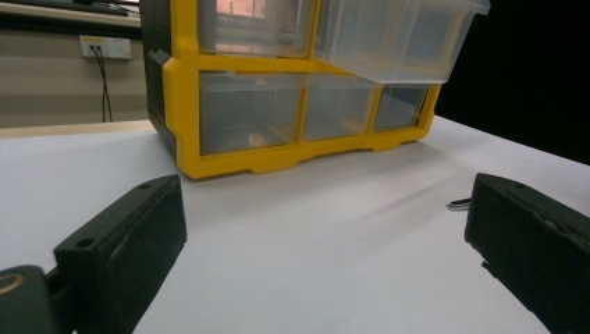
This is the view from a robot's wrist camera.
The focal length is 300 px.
Q: Estimate the distance from the camera to the cabinet near (278, 89). (in millimetres)
A: 309 mm
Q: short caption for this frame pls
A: Gripper facing a yellow drawer organizer
Q: Of the surface at (551, 292) and the point near (459, 203), which lies nearer to the camera?
A: the surface at (551, 292)
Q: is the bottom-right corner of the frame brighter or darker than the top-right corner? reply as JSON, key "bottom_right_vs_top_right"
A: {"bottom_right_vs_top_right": "brighter"}
Q: i need the depth for the surface at (124, 302)
(in millimetres)
A: 64 mm
Q: Compared with the surface at (233, 230), is the surface at (202, 317) closer to the camera?
A: yes
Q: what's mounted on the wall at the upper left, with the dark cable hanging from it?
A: It's a white electrical wall socket.
